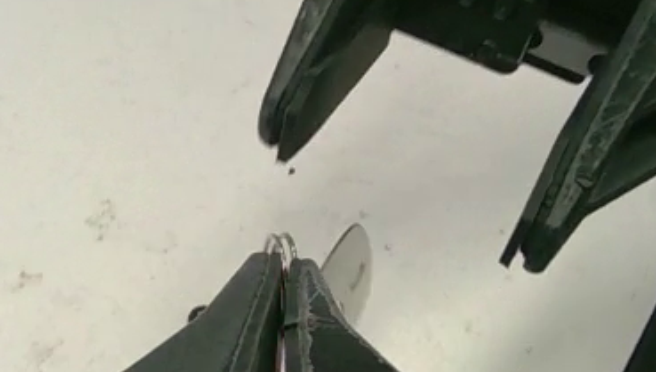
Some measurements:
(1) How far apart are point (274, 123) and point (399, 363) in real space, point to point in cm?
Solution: 36.0 cm
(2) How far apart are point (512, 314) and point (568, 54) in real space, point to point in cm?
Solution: 34.8 cm
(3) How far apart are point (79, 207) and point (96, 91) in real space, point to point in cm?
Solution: 13.0 cm
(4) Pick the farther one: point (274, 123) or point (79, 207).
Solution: point (79, 207)
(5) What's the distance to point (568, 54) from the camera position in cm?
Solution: 21.0 cm
